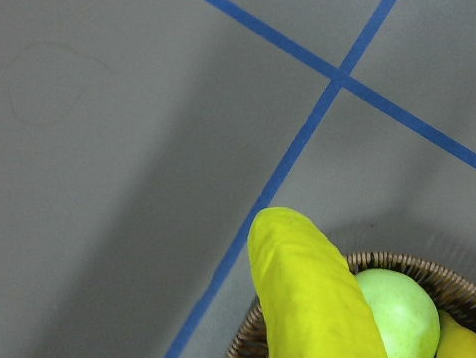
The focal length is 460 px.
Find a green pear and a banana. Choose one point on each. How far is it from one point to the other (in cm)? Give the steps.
Green pear: pixel (406, 314), depth: about 28.8 cm
Banana: pixel (324, 335), depth: about 14.6 cm
Offset across the image: about 7.5 cm
Depth offset = 28.8 - 14.6 = 14.2 cm
Straight-line distance = sqrt(offset across the image^2 + depth offset^2) = sqrt(7.5^2 + 14.2^2) = 16.1 cm
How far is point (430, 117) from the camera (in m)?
0.359
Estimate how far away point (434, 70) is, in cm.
35.9
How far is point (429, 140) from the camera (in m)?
0.359
